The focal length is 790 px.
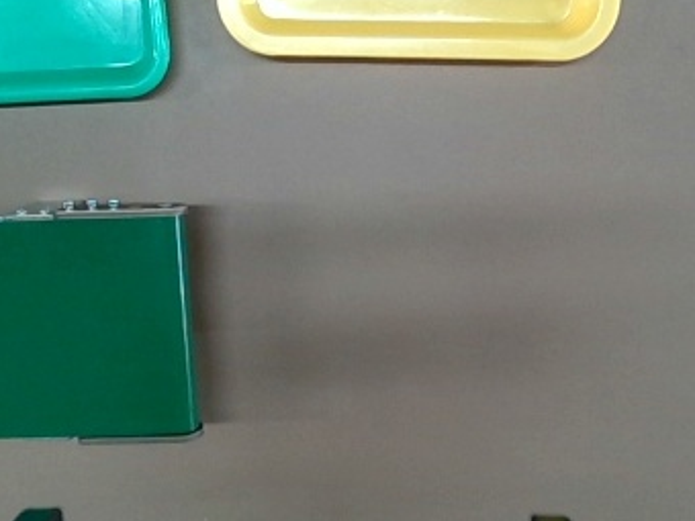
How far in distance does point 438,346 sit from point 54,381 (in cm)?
27.0

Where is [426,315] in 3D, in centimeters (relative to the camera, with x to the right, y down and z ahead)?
(5.8, 4.1, 58.6)

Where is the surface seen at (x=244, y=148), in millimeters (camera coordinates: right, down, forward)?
(-73, -79, 558)

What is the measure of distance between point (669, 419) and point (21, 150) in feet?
1.707

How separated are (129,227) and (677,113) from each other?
384mm

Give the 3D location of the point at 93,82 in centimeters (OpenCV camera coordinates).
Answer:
(-17.2, -12.1, 53.5)

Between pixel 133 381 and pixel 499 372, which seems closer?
pixel 133 381

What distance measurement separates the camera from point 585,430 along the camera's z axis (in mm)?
606

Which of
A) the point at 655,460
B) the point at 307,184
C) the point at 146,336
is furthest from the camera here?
the point at 655,460

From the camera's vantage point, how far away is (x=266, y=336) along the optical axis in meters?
0.589

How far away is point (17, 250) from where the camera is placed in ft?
1.660

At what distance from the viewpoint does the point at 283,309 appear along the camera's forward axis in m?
0.585

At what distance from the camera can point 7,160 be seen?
1.839ft

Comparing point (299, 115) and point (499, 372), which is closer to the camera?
point (299, 115)

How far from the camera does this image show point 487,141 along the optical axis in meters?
0.557

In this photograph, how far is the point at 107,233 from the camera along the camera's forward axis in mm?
506

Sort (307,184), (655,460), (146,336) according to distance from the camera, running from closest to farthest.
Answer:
(146,336) < (307,184) < (655,460)

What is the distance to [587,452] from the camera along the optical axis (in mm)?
611

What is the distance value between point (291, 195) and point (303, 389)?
148mm

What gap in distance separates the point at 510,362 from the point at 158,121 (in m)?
0.311

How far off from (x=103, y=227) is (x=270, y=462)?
229 millimetres

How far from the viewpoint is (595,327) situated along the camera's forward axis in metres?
0.588

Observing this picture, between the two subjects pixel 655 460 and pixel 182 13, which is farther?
pixel 655 460
